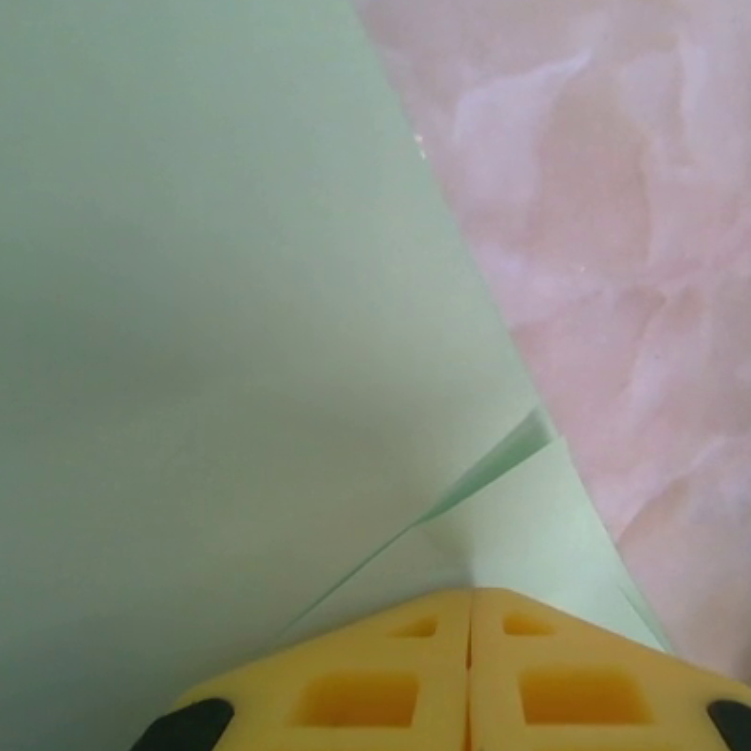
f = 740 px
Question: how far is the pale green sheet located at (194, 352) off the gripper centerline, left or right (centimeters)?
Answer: 2.5 centimeters left

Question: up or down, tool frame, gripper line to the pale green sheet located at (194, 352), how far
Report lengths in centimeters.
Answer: 4.2 centimeters up

